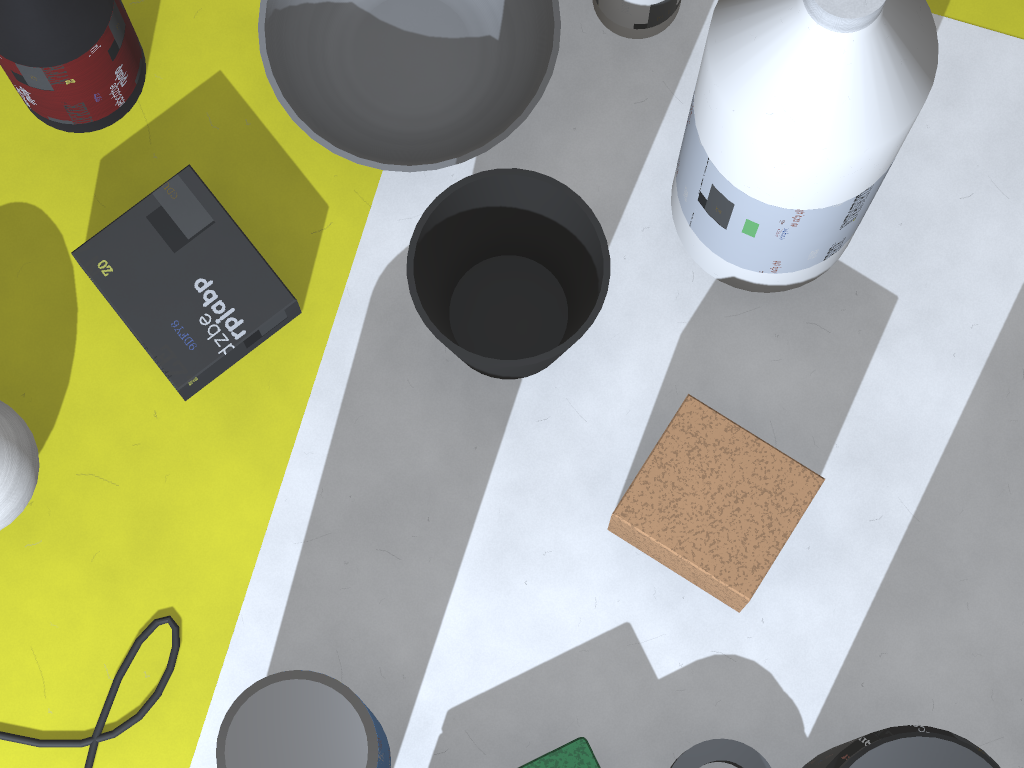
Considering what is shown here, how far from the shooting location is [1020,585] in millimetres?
1190

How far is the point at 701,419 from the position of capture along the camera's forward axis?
1149 millimetres

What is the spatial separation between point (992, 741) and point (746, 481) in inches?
6.60

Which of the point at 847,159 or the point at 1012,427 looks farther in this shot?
the point at 1012,427

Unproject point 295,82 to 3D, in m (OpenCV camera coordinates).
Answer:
(-0.100, -0.140, 1.209)

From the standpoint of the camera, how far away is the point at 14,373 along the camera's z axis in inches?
47.55

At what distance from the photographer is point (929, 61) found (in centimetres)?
98.5

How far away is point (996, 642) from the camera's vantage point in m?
1.185

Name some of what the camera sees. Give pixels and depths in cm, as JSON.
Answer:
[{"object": "box", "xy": [714, 503], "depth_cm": 114.2}]

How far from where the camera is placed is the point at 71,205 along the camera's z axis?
1.223 metres

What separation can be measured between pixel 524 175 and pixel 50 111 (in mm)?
232

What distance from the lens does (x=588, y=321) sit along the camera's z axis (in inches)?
43.77

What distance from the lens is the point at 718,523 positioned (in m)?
1.141

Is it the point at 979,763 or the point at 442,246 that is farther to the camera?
the point at 442,246

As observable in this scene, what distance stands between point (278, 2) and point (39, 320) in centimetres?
18.5

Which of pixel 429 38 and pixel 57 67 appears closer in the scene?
pixel 57 67

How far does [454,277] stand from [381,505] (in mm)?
110

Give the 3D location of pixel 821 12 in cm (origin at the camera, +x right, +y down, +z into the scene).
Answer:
(10.9, -13.1, 91.9)
